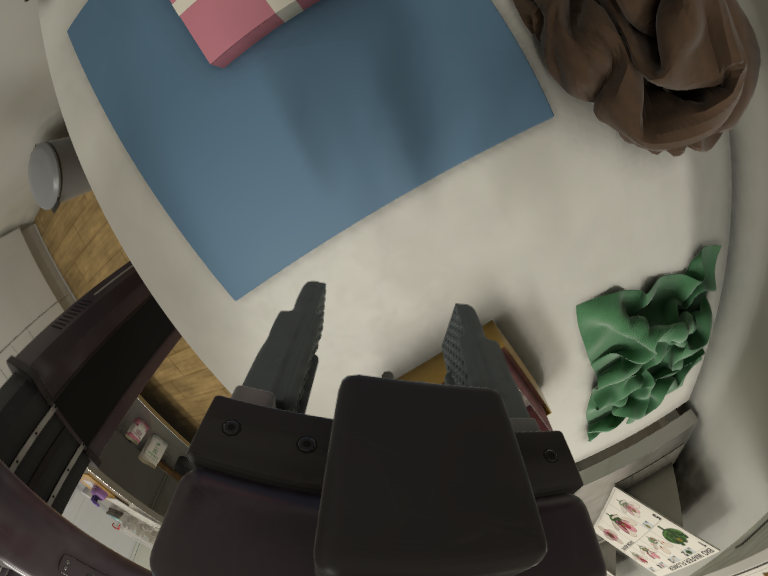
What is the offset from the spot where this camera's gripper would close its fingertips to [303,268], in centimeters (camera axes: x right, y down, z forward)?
(-7.1, -3.1, 10.8)

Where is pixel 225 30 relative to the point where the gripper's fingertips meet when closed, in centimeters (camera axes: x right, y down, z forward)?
(-11.1, -19.2, -1.2)

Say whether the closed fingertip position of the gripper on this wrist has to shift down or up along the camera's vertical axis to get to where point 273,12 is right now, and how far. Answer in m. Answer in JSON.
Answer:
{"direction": "up", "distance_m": 0.197}

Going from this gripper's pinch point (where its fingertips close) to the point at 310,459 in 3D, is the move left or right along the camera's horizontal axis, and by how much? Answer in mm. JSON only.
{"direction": "left", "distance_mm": 17}

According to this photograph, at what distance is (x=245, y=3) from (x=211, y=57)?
4.6cm

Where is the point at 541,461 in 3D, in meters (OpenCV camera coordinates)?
(0.040, 0.044, 0.064)

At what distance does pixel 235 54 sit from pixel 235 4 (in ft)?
0.132

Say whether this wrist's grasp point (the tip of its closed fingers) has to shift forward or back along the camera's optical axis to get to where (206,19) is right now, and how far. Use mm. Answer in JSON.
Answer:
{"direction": "back", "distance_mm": 19}

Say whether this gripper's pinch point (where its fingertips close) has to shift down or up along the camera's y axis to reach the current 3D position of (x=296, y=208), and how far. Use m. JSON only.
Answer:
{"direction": "up", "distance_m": 0.076}

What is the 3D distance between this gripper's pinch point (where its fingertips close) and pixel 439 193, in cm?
12.4

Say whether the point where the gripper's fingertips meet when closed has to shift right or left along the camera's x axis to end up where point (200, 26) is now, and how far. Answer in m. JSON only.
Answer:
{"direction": "left", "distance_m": 0.132}

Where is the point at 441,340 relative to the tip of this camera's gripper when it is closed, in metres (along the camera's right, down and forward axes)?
(0.055, 0.037, 0.144)

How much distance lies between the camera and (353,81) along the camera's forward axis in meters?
0.187

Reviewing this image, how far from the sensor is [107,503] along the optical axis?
1049mm

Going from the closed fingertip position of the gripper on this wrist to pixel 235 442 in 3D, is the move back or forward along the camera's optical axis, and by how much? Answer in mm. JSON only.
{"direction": "back", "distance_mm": 100}

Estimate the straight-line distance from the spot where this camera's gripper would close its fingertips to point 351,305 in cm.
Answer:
12.9

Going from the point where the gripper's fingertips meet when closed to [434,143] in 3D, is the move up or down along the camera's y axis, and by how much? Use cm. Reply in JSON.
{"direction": "up", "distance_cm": 11.9}

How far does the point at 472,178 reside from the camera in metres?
0.228

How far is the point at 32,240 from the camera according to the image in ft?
3.168

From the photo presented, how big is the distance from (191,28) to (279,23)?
67 mm
